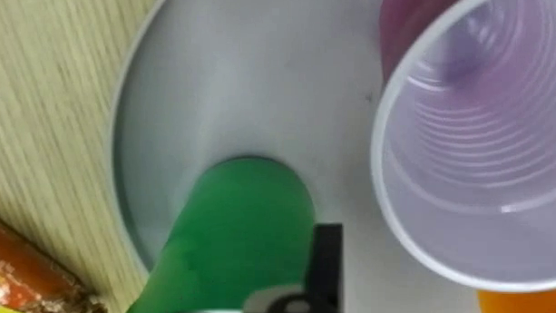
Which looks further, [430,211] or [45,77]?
[45,77]

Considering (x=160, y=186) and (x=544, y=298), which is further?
(x=160, y=186)

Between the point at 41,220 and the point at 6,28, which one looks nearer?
the point at 6,28

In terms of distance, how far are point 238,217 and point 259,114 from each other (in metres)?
0.065

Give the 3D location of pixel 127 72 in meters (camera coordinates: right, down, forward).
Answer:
(-0.059, -0.033, 0.278)

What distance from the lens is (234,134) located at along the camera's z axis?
0.969ft

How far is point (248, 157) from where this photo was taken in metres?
0.300

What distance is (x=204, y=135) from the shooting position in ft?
0.970

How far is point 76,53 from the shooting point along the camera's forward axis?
0.282 meters

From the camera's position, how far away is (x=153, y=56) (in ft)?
0.912

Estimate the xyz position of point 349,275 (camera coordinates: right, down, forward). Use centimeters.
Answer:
(3.7, 6.0, 33.4)

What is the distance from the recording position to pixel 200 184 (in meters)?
0.293

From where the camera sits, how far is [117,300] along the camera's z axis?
1.133ft

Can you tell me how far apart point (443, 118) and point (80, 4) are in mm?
150

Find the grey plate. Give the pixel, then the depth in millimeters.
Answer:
(283, 64), 280 millimeters

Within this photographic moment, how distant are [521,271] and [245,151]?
0.490 feet

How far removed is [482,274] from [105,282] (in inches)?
8.58

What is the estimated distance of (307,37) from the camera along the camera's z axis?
0.899 feet
